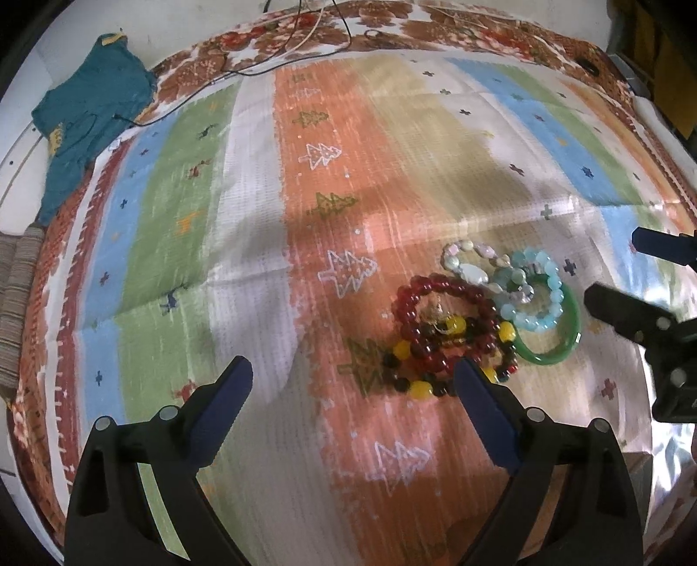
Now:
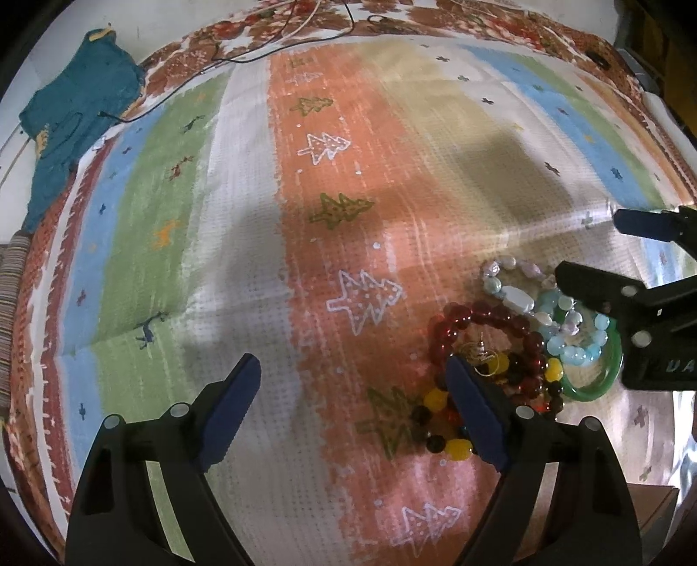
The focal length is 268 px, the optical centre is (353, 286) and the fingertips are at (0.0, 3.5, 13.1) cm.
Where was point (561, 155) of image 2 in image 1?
[529, 157]
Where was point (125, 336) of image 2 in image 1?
[149, 305]
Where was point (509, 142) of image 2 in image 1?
[477, 148]
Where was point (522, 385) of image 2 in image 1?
[477, 342]
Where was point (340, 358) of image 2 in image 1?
[326, 316]
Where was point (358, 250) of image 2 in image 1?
[343, 234]
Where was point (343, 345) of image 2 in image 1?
[329, 305]
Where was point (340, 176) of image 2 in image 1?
[332, 178]
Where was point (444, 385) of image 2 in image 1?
[408, 338]
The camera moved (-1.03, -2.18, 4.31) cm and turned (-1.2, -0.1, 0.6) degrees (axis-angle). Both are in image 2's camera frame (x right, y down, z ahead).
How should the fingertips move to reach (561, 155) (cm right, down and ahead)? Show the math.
In image 1: (529, 157)
Lens distortion: too large to triangulate
Depth ≈ 18.0 cm
Right of the camera ≈ 20.5 cm
Down from the camera ≈ -12.9 cm
From the fingertips = (right, down, depth) − fingertips = (20.5, -12.9, 18.0) − (0.0, 3.5, 13.1) = (20.5, -16.4, 4.9) cm
Is that point where the fingertips would close? no
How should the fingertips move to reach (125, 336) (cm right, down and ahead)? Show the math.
In image 1: (149, 305)
Lens distortion: too large to triangulate
Depth ≈ 14.1 cm
Right of the camera ≈ -16.7 cm
Down from the camera ≈ 3.7 cm
From the fingertips = (right, down, depth) − fingertips = (-16.7, 3.7, 14.1) − (0.0, 3.5, 13.1) = (-16.7, 0.2, 1.0) cm
Is that point where the fingertips would close? no
